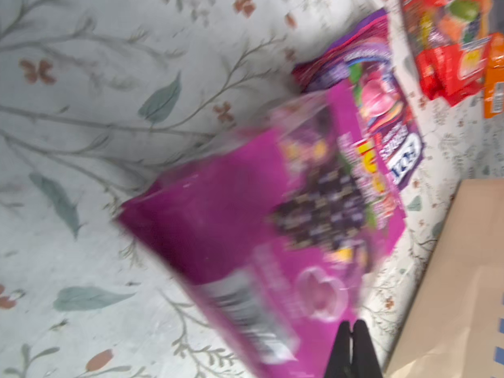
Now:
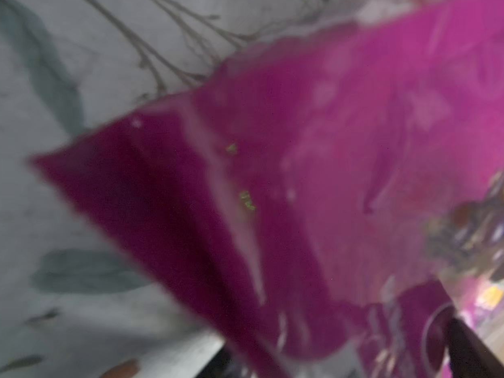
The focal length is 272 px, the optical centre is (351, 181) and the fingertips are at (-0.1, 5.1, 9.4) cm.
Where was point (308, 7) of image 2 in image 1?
[193, 141]
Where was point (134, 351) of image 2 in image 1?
[109, 344]
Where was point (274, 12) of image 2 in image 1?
[174, 149]
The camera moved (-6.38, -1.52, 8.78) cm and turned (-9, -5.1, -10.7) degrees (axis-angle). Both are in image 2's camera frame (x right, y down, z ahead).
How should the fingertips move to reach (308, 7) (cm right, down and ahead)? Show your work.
In image 1: (193, 141)
Lens distortion: small
Without the rotation = (193, 141) rotated by (9, 5.1, 10.7) degrees = (232, 72)
Disparity in x = 232 - 308 = -76 px
Pixels from centre = 232 - 351 = -119 px
Depth = (focal length * move right - pixels from centre * move ahead) / disparity = (272 * (-6.38) - (-119) * 8.78) / (-76) = (-1735.36 - (-1044.82)) / (-76) = -690.54 / (-76) = 9.1 cm
Right of the camera ≈ -1.5 cm
Down from the camera ≈ -5.4 cm
Offset = (right, down, depth) - fingertips = (-1.5, -5.4, 9.1) - (-0.1, 5.1, 9.4) = (-1.4, -10.5, -0.3) cm
Between the fingers? no
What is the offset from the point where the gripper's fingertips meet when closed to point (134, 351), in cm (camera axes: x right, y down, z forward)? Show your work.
In image 1: (109, 344)
Lens distortion: small, but non-square pixels can throw off triangulation
Depth ≈ 8.3 cm
Right of the camera ≈ -6.7 cm
Down from the camera ≈ 4.9 cm
Offset = (right, down, depth) - fingertips = (-6.7, 4.9, 8.3) - (-0.1, 5.1, 9.4) = (-6.6, -0.2, -1.1) cm
Between the fingers? no
